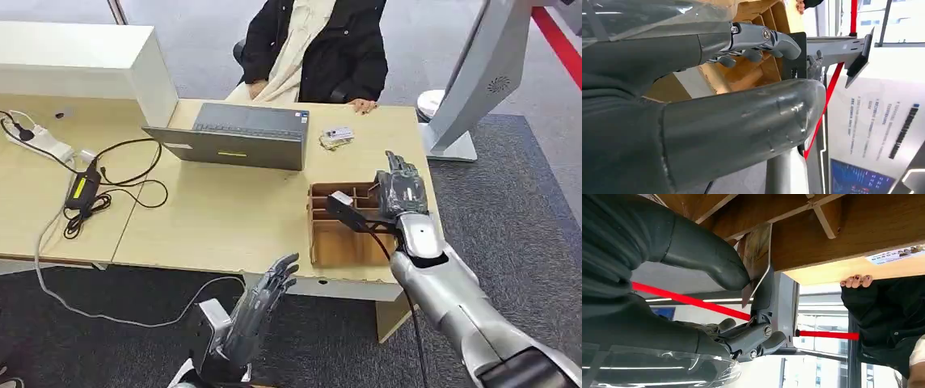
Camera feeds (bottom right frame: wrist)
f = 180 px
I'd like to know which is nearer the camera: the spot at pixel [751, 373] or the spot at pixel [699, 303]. spot at pixel [699, 303]
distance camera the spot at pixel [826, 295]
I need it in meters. 3.35
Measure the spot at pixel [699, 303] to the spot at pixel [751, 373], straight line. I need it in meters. 2.58
